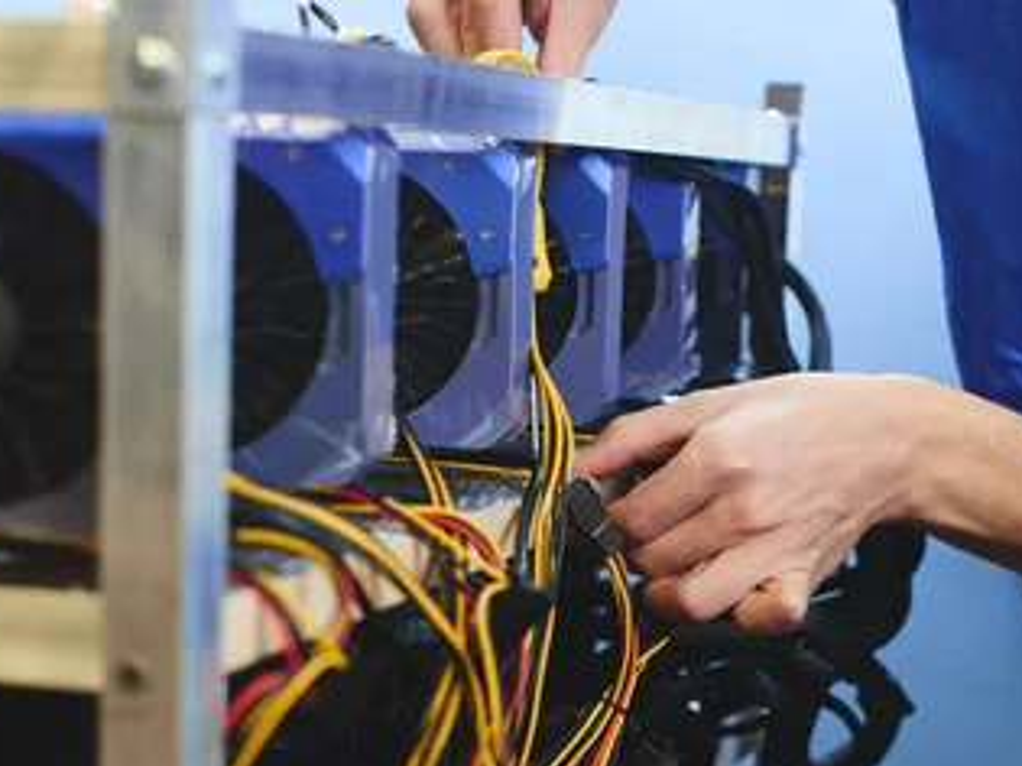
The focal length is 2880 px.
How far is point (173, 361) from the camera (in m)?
0.928
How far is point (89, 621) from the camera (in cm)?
95.5
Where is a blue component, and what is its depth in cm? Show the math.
Position in the image: (501, 287)
Edge pixels: (478, 141), (485, 446)
Apparent span = √((485 - 478)² + (446 - 141)²) = 305 px
True span ≈ 12.9 cm
Depth = focal length · true span / apparent span = 2880 · 12.9 / 305 = 121.8 cm
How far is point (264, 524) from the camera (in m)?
1.030
